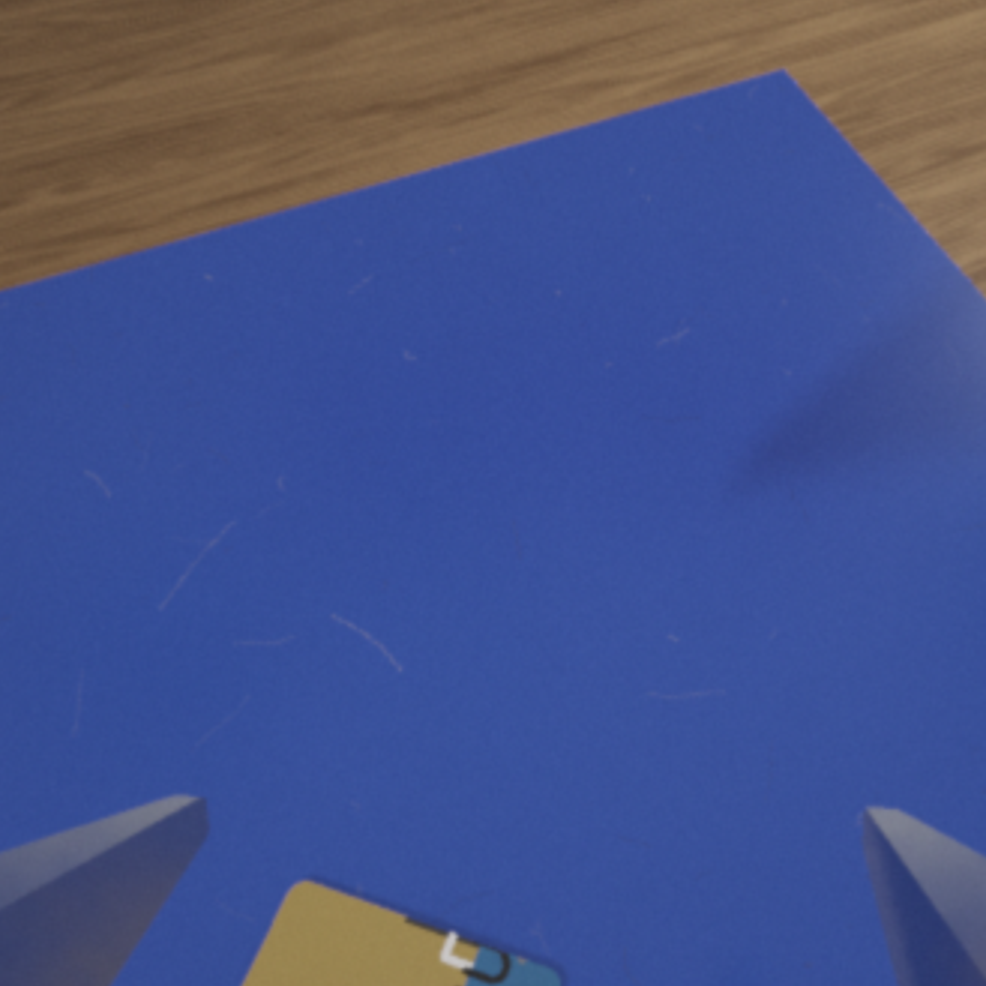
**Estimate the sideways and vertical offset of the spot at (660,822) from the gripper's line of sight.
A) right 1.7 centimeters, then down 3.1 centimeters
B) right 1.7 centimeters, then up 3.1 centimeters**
A)

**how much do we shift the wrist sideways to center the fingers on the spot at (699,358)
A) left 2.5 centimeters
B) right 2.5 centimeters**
B)

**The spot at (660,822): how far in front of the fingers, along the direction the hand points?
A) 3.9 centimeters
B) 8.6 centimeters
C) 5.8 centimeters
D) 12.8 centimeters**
C)

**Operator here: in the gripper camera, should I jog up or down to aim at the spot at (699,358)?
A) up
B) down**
A)

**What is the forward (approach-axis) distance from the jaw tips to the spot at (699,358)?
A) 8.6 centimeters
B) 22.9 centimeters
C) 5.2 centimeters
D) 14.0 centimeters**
D)

